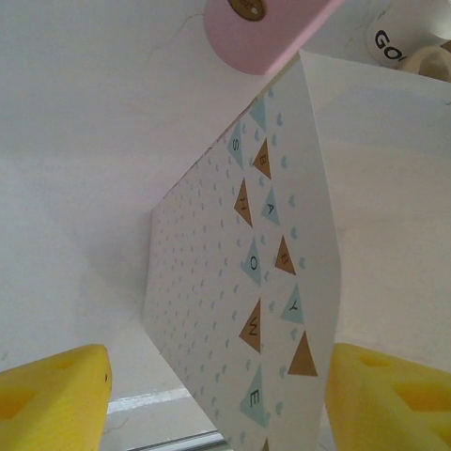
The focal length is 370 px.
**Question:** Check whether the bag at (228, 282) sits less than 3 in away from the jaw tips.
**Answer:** yes

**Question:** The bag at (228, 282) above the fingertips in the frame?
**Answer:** yes

